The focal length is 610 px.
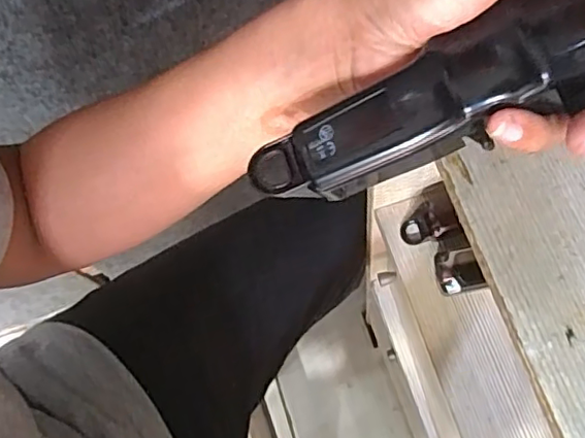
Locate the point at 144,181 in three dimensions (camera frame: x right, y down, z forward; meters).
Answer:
(-0.082, -0.021, 0.348)

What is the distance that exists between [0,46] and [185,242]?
0.258 m

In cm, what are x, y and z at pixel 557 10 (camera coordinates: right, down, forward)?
(9.8, -7.7, 21.7)

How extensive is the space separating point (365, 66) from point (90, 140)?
0.179 m

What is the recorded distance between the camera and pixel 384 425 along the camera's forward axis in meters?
1.097

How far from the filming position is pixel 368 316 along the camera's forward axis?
1.136m

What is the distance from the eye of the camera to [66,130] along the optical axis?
369 millimetres

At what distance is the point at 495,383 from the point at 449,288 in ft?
0.282

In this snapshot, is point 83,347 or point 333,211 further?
point 333,211

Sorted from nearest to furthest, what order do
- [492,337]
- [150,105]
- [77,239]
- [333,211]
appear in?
1. [150,105]
2. [77,239]
3. [492,337]
4. [333,211]

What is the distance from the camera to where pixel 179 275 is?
62.7cm

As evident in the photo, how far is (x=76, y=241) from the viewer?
1.258 feet

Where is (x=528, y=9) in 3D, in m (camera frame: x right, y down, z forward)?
(0.088, -0.078, 0.220)

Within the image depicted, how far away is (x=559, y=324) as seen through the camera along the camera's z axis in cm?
24.4

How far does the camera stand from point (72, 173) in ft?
1.200

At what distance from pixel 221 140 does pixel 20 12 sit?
0.287m

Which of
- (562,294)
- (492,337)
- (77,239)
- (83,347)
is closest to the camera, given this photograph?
(562,294)

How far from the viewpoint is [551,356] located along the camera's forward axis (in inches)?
9.48

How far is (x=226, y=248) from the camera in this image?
638 mm

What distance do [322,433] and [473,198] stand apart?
0.929m

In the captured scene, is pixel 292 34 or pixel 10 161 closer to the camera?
pixel 292 34

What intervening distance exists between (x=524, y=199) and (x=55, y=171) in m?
0.266

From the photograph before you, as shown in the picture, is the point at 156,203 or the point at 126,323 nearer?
the point at 156,203
